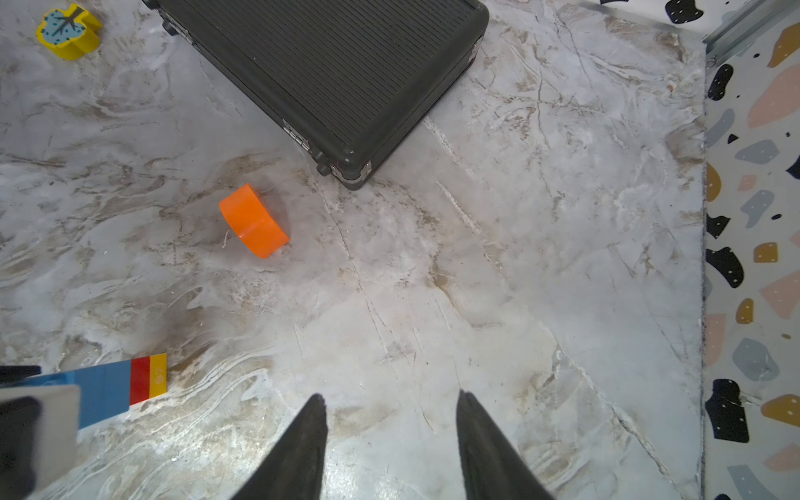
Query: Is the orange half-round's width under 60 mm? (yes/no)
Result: Yes.
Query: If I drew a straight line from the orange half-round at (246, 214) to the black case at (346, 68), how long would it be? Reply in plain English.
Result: Taking depth into account, the orange half-round at (246, 214) and the black case at (346, 68) are 149 mm apart.
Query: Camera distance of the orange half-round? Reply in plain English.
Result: The camera sees the orange half-round at a depth of 246 mm.
